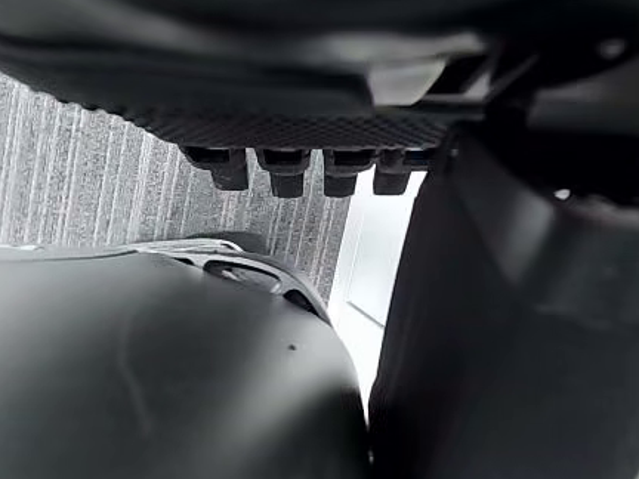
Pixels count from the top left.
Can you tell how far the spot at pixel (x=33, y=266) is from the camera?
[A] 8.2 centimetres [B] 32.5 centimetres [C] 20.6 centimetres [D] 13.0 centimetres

[A]

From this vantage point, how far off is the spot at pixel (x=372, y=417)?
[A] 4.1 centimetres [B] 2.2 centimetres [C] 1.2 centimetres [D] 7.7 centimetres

[D]

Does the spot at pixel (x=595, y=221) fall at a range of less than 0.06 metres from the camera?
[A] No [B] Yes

[B]

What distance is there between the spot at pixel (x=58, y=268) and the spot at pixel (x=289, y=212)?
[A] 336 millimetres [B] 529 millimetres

[B]

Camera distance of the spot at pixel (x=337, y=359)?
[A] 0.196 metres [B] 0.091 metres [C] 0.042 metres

[B]

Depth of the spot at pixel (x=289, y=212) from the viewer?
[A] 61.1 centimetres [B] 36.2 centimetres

[A]

